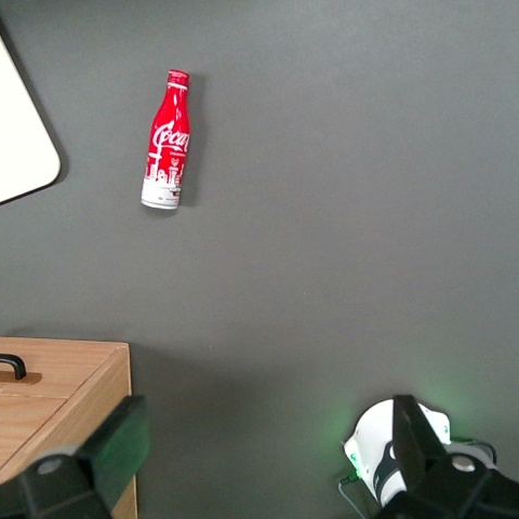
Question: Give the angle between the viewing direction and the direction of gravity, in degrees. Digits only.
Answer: 14

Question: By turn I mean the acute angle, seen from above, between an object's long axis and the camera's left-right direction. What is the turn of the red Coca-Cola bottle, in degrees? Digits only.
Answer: 79

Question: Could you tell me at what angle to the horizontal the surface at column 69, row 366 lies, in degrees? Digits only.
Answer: 88

